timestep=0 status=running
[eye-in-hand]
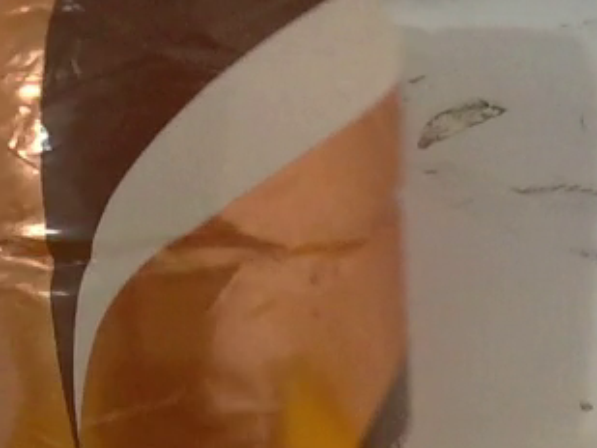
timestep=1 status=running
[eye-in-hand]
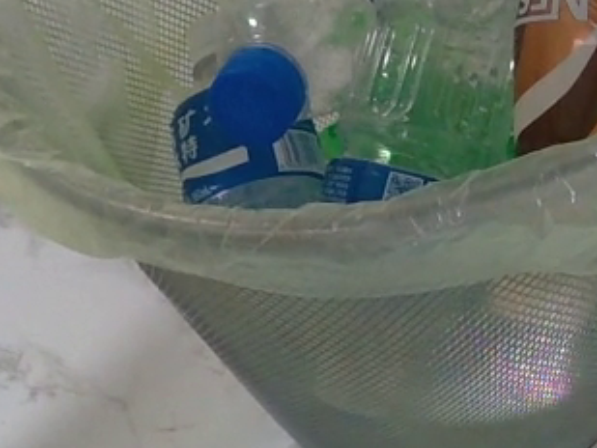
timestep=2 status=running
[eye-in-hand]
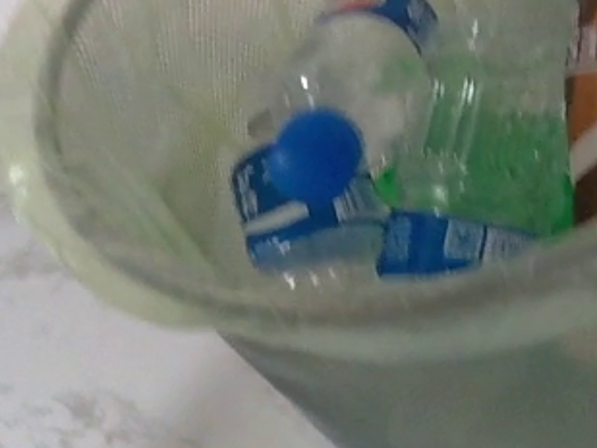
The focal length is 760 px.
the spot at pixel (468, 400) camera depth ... 24 cm.
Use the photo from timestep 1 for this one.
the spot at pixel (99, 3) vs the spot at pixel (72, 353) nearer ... The spot at pixel (99, 3).
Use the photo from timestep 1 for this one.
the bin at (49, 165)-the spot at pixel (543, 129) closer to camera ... The bin at (49, 165).
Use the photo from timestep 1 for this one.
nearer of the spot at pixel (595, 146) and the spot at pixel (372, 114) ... The spot at pixel (595, 146).
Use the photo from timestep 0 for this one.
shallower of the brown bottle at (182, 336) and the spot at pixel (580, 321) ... The brown bottle at (182, 336).
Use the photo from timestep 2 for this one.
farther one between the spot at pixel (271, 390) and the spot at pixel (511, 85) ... The spot at pixel (271, 390).
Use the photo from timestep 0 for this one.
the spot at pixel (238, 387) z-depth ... 7 cm.
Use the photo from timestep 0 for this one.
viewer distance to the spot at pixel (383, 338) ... 8 cm.
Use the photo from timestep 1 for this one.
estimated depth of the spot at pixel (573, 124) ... 23 cm.
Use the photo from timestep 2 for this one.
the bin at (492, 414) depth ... 25 cm.
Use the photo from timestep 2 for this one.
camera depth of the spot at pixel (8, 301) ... 62 cm.
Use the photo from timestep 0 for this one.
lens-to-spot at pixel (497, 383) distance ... 12 cm.
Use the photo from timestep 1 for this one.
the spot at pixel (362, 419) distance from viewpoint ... 29 cm.
